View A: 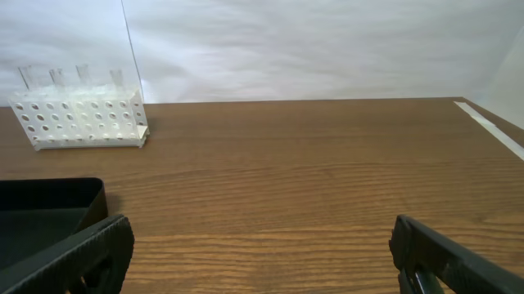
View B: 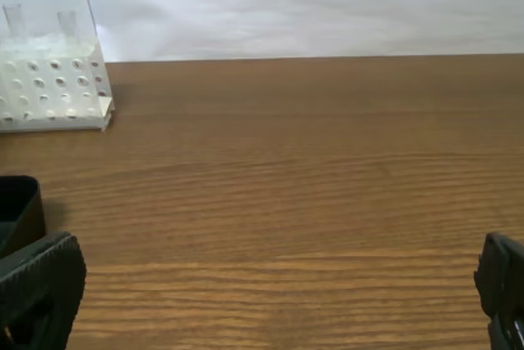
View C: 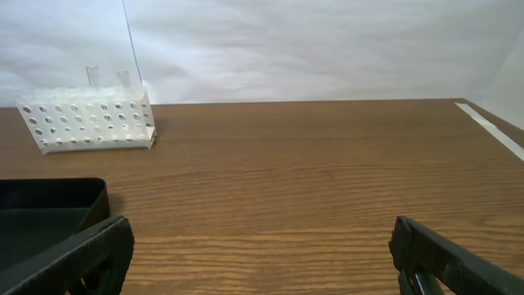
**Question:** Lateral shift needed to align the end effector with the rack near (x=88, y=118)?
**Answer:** left by 29.5 cm

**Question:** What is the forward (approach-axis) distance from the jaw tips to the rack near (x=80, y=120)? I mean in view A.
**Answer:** 29.1 cm

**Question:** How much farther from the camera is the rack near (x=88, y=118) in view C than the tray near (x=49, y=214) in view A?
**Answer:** 10.0 cm

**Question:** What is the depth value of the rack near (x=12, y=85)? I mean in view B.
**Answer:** 42.1 cm

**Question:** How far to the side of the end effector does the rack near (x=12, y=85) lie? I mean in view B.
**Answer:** left by 29.8 cm

